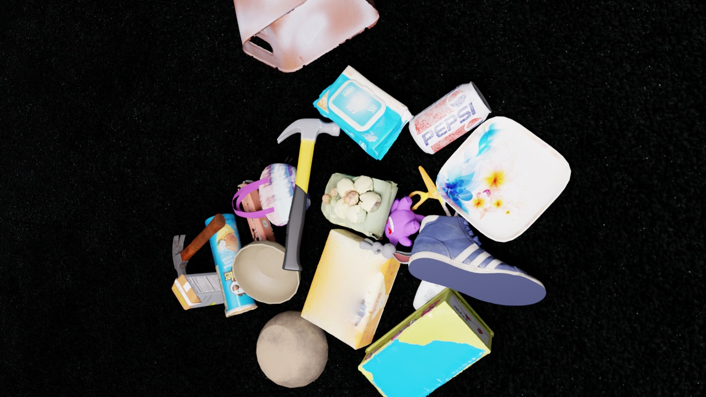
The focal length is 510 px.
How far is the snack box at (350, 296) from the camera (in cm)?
100.7
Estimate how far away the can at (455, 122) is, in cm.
92.6
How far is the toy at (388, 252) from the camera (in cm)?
93.3
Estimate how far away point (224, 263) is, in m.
1.13
